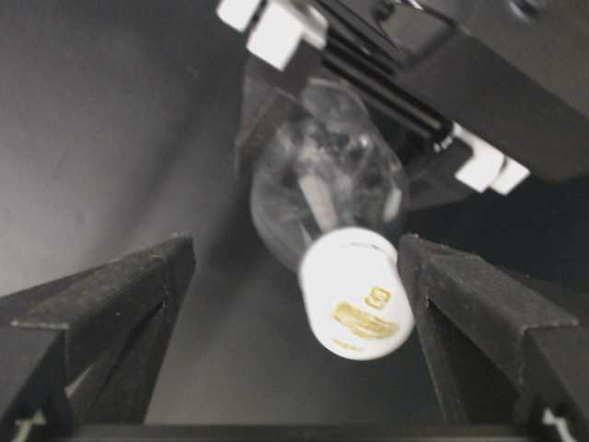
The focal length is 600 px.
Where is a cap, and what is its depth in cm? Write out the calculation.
Position in the image: (356, 303)
Opposite edges: (338, 229), (371, 358)
Size in the image = sqrt((371 - 338)**2 + (358 - 229)**2) = 133 px
True size ~ 4.0 cm
Depth = focal length * true size / size in the image = 600 * 4.0 / 133 = 18.0 cm
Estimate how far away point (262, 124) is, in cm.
25.1
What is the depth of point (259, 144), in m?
0.258
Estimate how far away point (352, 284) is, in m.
0.169
